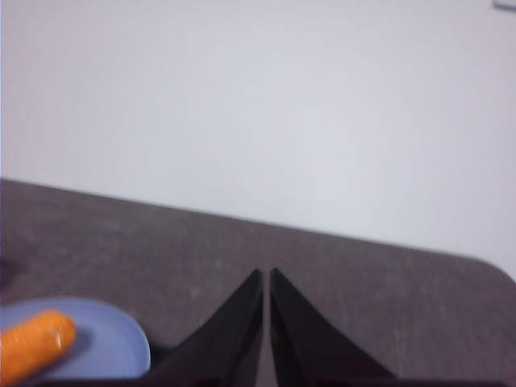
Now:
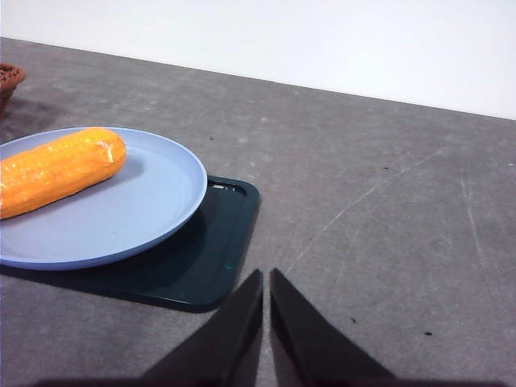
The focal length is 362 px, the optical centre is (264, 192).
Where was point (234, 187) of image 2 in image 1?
hidden
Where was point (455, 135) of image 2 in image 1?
[394, 275]
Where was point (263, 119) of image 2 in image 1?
[217, 264]
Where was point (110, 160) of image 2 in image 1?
[59, 348]
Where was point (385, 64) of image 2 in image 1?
[330, 204]
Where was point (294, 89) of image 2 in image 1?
[250, 225]
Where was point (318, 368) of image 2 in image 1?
on the gripper
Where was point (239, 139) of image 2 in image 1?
[192, 292]
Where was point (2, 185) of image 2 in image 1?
out of view
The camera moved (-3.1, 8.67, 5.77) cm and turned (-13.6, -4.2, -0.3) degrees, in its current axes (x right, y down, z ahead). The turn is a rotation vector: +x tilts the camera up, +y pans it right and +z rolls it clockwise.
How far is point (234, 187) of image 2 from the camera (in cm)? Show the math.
In image 1: hidden, so can't triangulate
Estimated depth ≈ 37.6 cm
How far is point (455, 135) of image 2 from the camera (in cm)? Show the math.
In image 1: (394, 275)
Lens distortion: small
Without the rotation = (394, 275) rotated by (13.6, 4.2, 0.3) degrees = (421, 189)
Parallax in y = 189 - 135 = 54 px
Pixels from centre = 189 - 192 = -3 px
Depth = (focal length * move down - pixels from centre * move ahead) / parallax = (362 * 8.67 - (-3) * 5.77) / 54 = (3138.54 - (-17.31)) / 54 = 3155.85 / 54 = 58.4 cm
